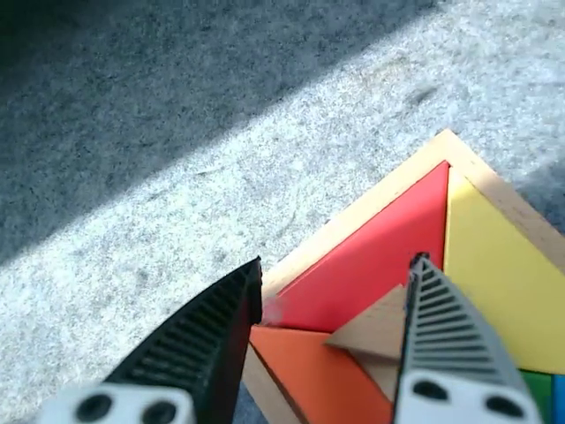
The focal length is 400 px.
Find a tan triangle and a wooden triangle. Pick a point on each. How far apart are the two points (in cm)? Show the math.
Tan triangle: pixel (381, 370), depth ~ 13.8 cm
Wooden triangle: pixel (320, 375), depth ~ 14.2 cm
Difference in the image plane ~ 2.1 cm
Depth difference = 14.2 - 13.8 = 0.4 cm
Distance = sqrt(difference in the image plane**2 + depth difference**2) = sqrt(2.1**2 + 0.4**2) = 2.1 cm
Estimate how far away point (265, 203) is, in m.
0.174
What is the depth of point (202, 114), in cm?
19.3
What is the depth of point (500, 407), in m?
0.071
